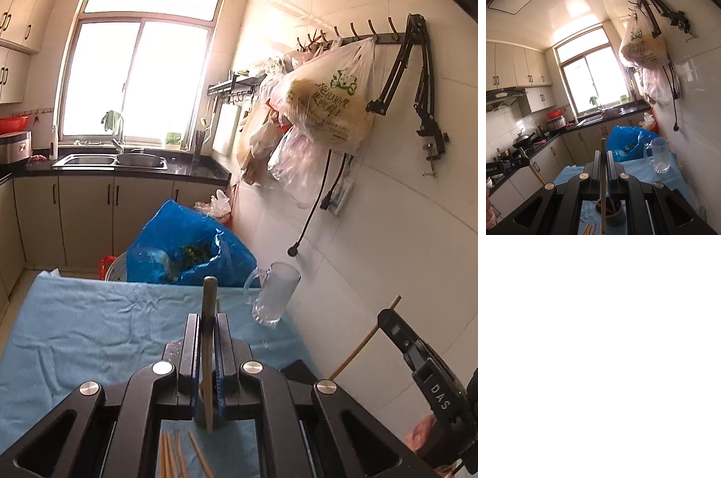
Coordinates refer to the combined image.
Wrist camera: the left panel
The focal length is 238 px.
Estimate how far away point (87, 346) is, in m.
0.42
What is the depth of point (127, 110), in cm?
157.5
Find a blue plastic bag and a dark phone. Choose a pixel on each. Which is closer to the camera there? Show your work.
Blue plastic bag: at (186, 252), depth ≈ 91.5 cm
Dark phone: at (295, 368), depth ≈ 47.2 cm
Depths: 47.2 < 91.5
Closer: dark phone
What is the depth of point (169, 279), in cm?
84.5
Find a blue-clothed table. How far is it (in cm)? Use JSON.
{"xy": [86, 349], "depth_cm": 41.4}
